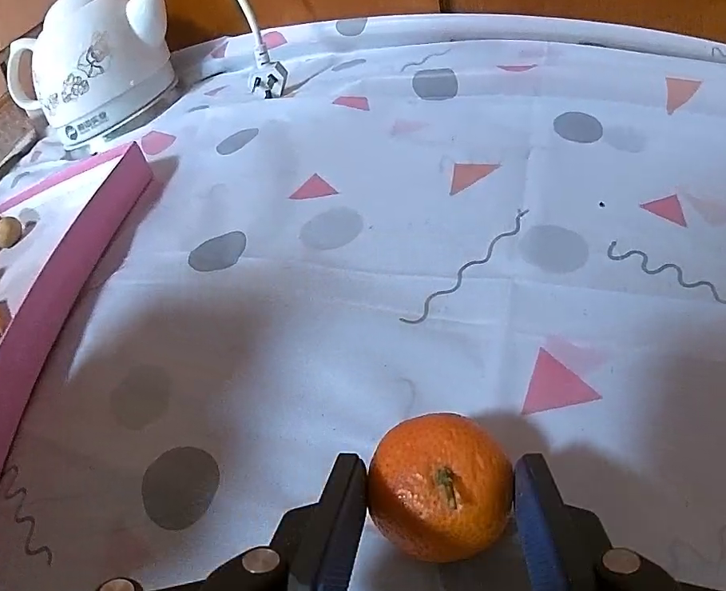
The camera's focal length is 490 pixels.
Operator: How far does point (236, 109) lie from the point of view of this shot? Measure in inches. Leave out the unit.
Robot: 13.7
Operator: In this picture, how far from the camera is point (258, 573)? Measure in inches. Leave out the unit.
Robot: 2.9
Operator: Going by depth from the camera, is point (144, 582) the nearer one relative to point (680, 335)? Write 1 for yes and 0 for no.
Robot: 1
